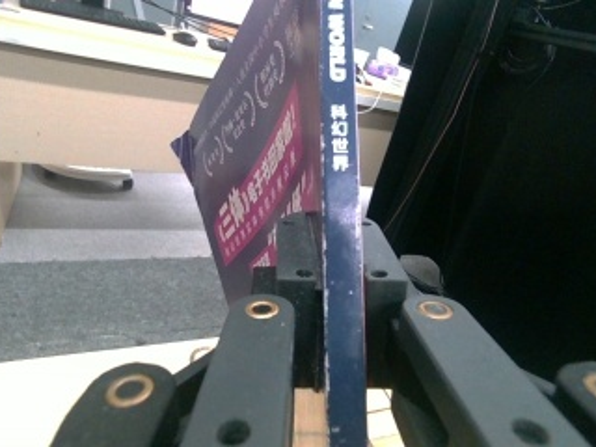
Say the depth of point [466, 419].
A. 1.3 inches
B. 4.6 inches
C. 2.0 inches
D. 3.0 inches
C
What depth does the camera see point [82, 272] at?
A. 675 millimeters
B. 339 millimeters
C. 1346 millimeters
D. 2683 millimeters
C
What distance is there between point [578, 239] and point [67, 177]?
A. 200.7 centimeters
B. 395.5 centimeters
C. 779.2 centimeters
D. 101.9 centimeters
A
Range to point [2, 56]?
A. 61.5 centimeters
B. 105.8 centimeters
B
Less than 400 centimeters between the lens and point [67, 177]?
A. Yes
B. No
A
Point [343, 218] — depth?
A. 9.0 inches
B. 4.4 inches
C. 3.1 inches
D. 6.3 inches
C
